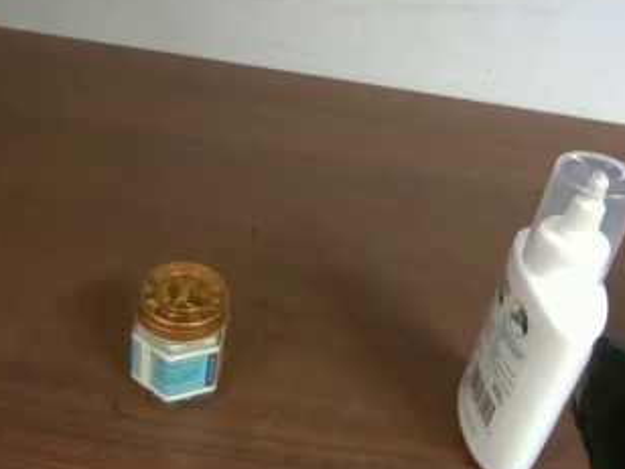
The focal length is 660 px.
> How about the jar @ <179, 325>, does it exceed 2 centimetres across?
Yes
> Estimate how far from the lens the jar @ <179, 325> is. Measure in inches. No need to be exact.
11
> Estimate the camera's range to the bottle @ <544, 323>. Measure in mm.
231
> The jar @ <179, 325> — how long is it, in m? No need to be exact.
0.06
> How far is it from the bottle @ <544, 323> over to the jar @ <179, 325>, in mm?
139
